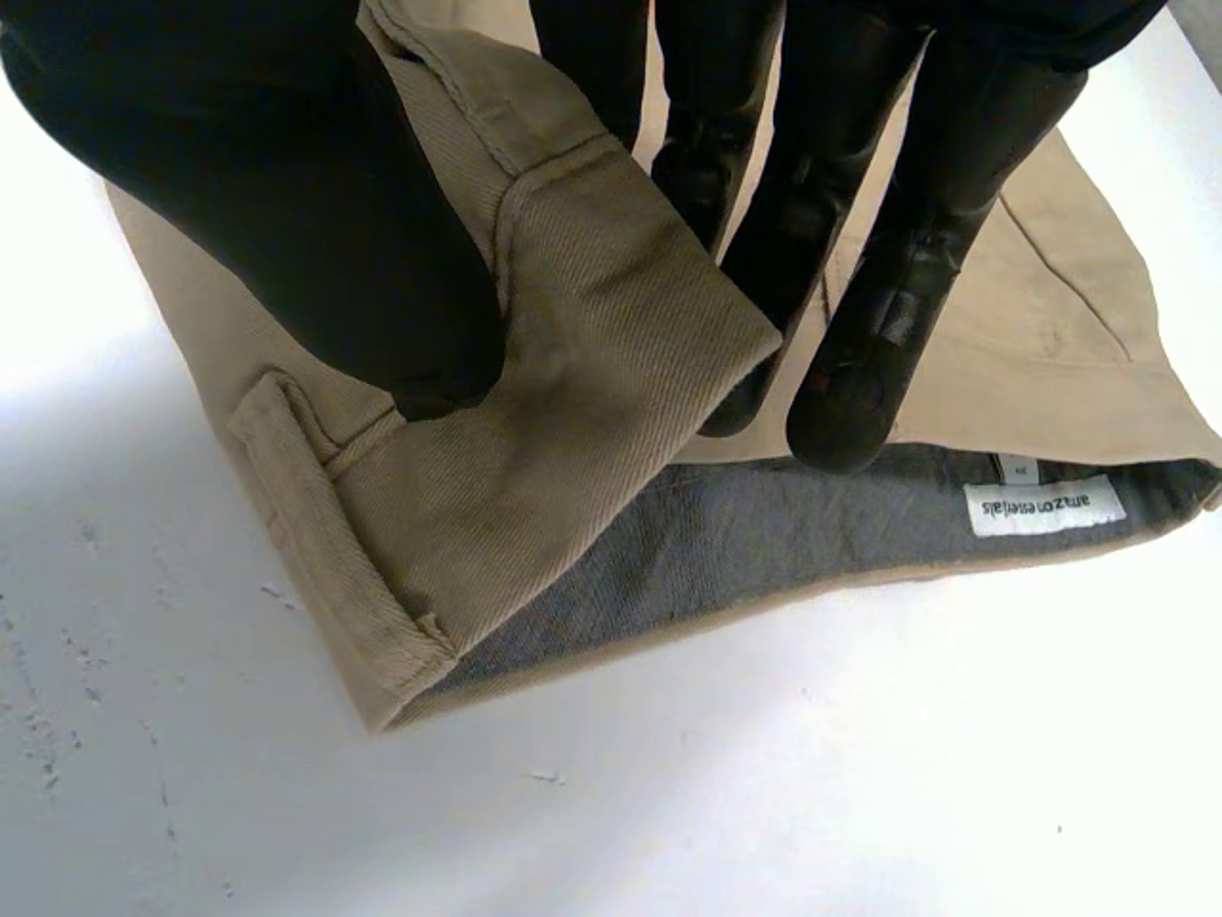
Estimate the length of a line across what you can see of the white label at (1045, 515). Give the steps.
True span ≈ 1.6 cm
Edge pixels: (1044, 486), (1047, 533)
Apparent span = √((1047 − 1044)² + (533 − 486)²) = 47 px
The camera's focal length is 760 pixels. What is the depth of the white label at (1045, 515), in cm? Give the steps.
Distance = focal length × true span ÷ apparent span = 760 × 1.6 ÷ 47 = 25.9 cm
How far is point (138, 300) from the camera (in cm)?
15.6
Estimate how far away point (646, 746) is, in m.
0.167
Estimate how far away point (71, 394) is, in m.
0.146
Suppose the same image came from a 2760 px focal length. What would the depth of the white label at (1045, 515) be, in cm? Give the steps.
Distance = focal length × true span ÷ apparent span = 2760 × 1.6 ÷ 47 = 94.0 cm
